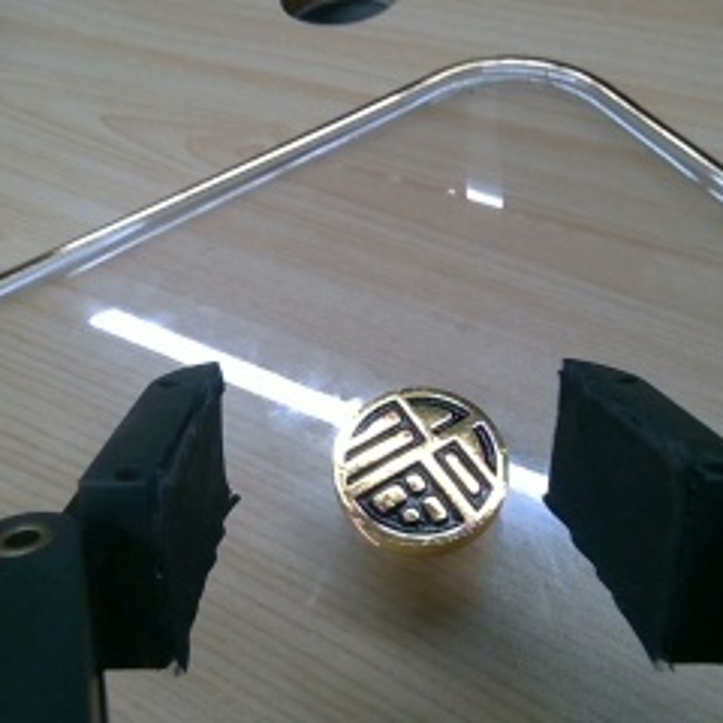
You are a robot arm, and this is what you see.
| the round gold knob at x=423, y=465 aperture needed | 32 mm |
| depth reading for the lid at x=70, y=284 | 196 mm |
